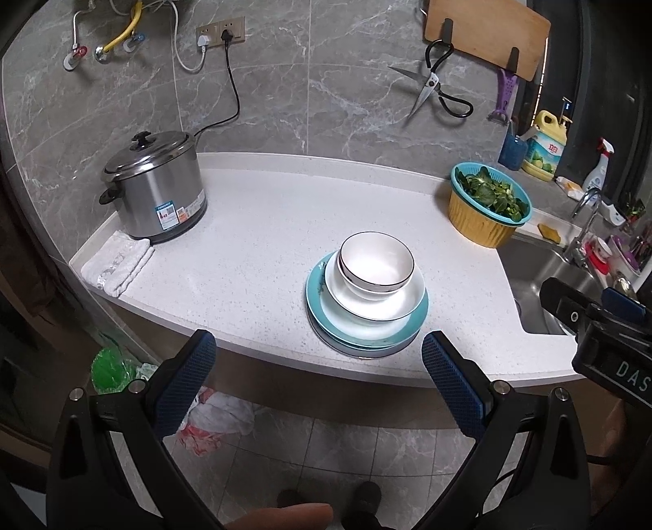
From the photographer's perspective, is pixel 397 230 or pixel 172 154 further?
pixel 397 230

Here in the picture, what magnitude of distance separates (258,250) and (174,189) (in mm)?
270

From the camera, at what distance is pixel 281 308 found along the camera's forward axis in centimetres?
51.7

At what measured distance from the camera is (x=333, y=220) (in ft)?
2.361

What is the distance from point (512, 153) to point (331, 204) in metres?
0.679

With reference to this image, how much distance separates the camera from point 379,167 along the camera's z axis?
814mm

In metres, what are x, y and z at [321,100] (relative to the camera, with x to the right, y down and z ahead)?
(0.008, -0.496, 0.674)

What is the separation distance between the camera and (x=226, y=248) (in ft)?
2.043

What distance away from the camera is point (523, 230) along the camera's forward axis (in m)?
0.683

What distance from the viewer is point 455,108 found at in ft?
1.950

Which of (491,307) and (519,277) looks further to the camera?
(519,277)

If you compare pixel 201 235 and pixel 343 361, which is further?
pixel 201 235

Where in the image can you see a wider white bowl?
(377, 297)

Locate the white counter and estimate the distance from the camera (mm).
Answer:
(264, 228), 685 mm

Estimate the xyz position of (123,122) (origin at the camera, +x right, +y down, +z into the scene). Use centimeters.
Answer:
(-84.8, -60.1, 72.7)

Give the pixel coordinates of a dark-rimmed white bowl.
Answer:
(377, 260)

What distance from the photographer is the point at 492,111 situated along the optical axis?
1.843 ft

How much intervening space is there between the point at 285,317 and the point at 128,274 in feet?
1.421

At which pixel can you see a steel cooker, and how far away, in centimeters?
(156,192), 51.5 centimeters

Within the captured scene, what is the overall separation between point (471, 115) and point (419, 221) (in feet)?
1.330

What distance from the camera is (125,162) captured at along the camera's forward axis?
1.478ft
